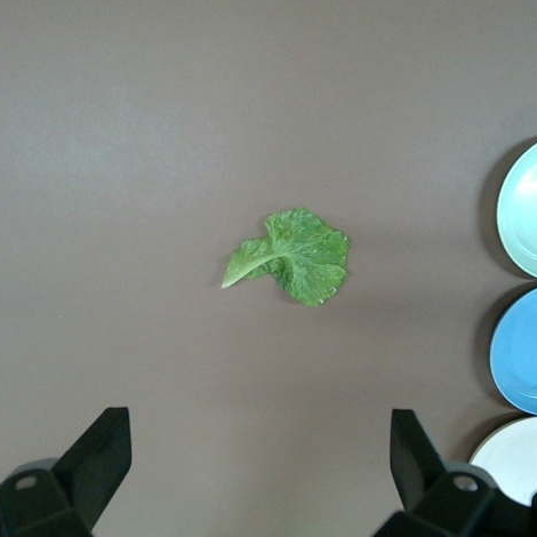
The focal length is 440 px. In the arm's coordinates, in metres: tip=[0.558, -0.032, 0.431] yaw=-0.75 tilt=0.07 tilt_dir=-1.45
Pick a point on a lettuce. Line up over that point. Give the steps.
Lettuce: pixel (303, 251)
Where the gripper would land: (262, 271)
Offset right in the image ≈ 0.054 m
Offset up in the image ≈ 0.026 m
Image right, in the arm's axes = (cos(yaw), sin(yaw)) = (cos(-0.75), sin(-0.75)) = (0.732, -0.682)
Image up, in the arm's axes = (-sin(yaw), cos(yaw)) = (0.682, 0.732)
Move = offset right × image right + offset up × image up = 0.054 × (0.732, -0.682) + 0.026 × (0.682, 0.732) = (0.057, -0.018) m
Target = tip + move = (0.558, -0.032) + (0.057, -0.018) = (0.615, -0.050) m
Length of the move = √(0.057² + (-0.018)²) = 0.060 m
Already lined up (within 0.02 m)? 0.060 ≥ 0.02, so no
